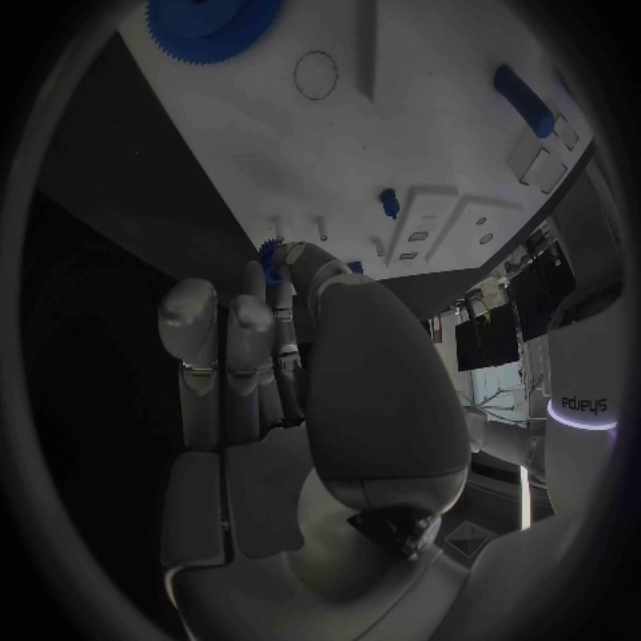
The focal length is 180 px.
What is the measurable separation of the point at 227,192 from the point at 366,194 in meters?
0.115

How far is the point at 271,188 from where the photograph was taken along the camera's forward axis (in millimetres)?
124

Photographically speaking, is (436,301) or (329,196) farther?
(436,301)

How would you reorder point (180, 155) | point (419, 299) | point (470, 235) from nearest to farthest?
1. point (180, 155)
2. point (470, 235)
3. point (419, 299)

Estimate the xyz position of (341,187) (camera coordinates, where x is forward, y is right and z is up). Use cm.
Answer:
(13.0, 2.1, 8.6)

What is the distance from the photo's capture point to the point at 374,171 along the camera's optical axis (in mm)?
117

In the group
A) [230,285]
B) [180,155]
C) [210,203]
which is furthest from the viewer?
[230,285]

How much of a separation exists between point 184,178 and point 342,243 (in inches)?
6.46

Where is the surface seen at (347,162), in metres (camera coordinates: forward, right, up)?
(0.110, 0.023, 0.092)

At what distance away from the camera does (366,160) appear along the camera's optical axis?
0.109 m

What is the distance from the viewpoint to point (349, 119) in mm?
83

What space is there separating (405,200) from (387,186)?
27mm

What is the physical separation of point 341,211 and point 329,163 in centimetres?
4.7

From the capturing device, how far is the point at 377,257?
227mm

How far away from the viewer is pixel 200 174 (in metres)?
0.101

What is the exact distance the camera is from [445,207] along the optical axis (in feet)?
0.449

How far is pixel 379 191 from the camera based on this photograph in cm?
13.4

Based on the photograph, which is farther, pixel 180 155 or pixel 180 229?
pixel 180 229

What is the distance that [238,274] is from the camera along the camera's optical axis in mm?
232

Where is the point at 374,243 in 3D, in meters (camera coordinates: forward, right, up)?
(0.200, 0.070, 0.073)

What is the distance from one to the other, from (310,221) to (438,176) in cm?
12.2

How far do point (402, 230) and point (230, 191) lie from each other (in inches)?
6.60

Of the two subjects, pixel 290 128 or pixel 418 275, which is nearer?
pixel 290 128
